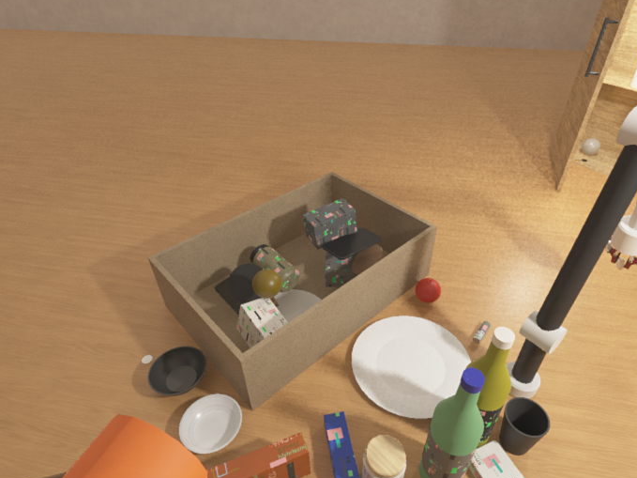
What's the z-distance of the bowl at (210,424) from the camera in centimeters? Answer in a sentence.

From where the picture was taken, the bowl at (210,424) is about 83.7 centimetres away.

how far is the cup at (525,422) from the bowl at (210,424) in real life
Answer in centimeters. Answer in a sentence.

distance from the bowl at (210,424) to the cup at (525,422) is roughly 61.7 centimetres

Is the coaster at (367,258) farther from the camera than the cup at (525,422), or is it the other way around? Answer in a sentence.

In terms of distance to the camera, between the coaster at (367,258) and the cup at (525,422) the larger belongs to the coaster.

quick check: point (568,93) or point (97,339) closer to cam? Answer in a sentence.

Of point (568,93) and point (97,339), nearest the camera position is point (97,339).

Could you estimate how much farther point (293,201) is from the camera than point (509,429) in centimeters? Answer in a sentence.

From the viewpoint, point (293,201) is farther than point (509,429) by approximately 49.4 centimetres.

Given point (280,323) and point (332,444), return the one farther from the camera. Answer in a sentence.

Of point (280,323) and point (332,444), the camera is farther from point (280,323).

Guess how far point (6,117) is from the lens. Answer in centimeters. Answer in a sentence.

Point (6,117) has a depth from the camera of 218.1 centimetres.

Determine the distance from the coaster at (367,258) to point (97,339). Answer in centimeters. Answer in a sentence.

Taking depth into account, the coaster at (367,258) and point (97,339) are 69.3 centimetres apart.

